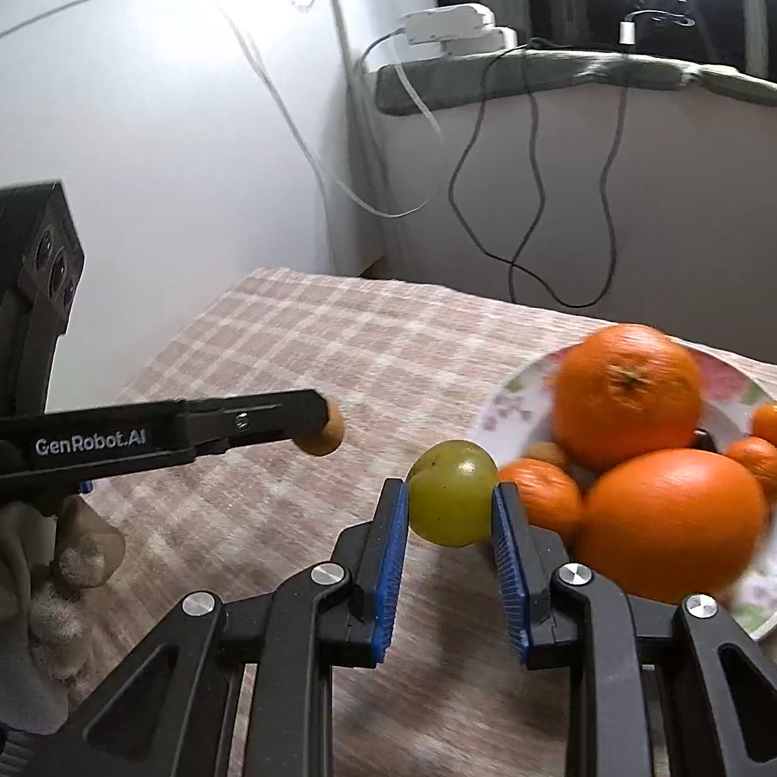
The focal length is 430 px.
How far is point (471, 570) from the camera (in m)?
0.183
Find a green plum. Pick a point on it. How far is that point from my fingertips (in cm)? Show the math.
Where the fingertips would meet: at (448, 503), depth ≈ 12.9 cm
Green plum: at (453, 492), depth ≈ 11.8 cm
Ahead = object depth - fingertip depth = 11.8 - 12.9 = -1.1 cm
Right of the fingertips ≈ 0.1 cm
Down from the fingertips ≈ -0.6 cm
Total distance = √(ahead² + right² + down²) = √((-1.1)² + 0.1² + (-0.6)²) = 1.3 cm
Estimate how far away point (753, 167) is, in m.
0.350
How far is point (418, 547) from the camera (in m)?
0.195
